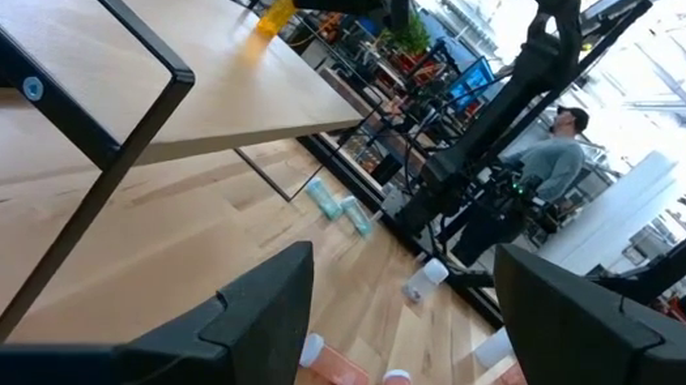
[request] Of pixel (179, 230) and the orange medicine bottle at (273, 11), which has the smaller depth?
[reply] Weighing pixel (179, 230) against the orange medicine bottle at (273, 11) for camera distance, the nearer is pixel (179, 230).
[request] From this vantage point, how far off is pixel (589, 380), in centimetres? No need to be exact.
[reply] Relative to the camera, pixel (589, 380) sits at a depth of 7 centimetres.
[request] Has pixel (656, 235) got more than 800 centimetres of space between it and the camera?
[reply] No
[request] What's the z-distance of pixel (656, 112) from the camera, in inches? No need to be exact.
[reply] Along the camera's viewing axis, pixel (656, 112) is 146 inches out.
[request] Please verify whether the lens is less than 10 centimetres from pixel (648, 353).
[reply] Yes
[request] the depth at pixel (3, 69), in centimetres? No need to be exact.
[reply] The estimated depth of pixel (3, 69) from the camera is 14 centimetres.
